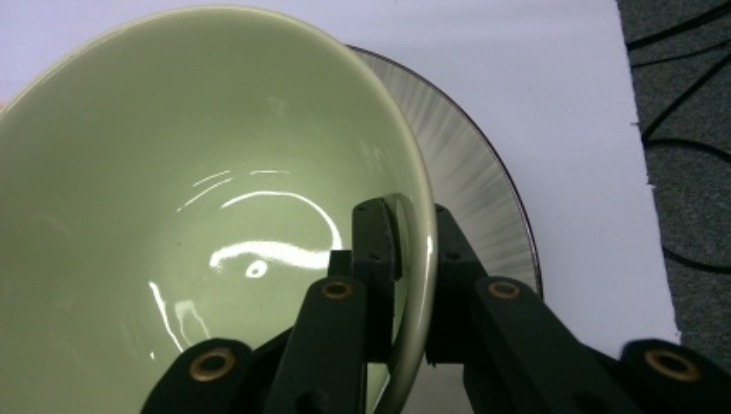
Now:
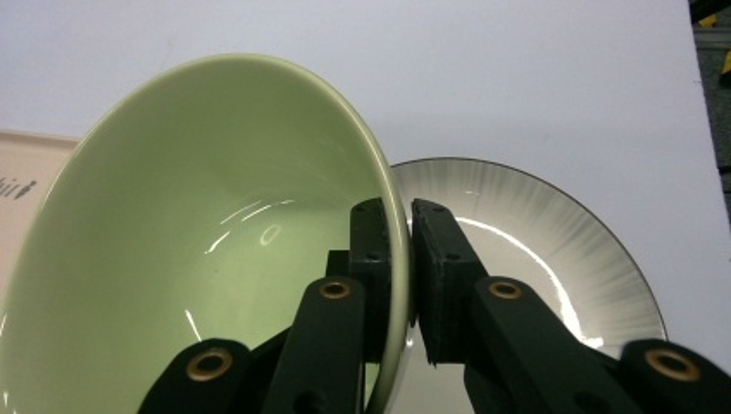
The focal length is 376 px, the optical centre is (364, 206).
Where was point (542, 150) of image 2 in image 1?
[392, 18]
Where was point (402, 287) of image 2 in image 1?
moved
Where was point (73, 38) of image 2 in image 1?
out of view
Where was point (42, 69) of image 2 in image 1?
out of view
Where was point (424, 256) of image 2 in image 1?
on the gripper
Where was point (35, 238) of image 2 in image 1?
out of view
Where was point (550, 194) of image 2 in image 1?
[385, 72]
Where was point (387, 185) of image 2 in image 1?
moved
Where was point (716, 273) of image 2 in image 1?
[615, 145]
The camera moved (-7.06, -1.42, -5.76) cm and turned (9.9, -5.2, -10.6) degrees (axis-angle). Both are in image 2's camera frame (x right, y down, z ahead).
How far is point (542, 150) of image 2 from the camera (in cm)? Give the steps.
In image 1: (392, 18)
Lens distortion: small
Without the rotation = (392, 18) rotated by (-9.9, 5.2, 10.6) degrees = (450, 102)
Shift in x = 450 - 542 = -92 px
Pixels from centre = 450 - 364 = 86 px
Depth = (focal length × move right - pixels from centre × move ahead) / shift = (376 × (-7.06) - 86 × (-5.76)) / (-92) = (-2654.56 - (-495.36)) / (-92) = -2159.2 / (-92) = 23.5 cm
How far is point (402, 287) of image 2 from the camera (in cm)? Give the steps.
In image 1: it moved, so can't triangulate
Estimated depth ≈ 7.7 cm
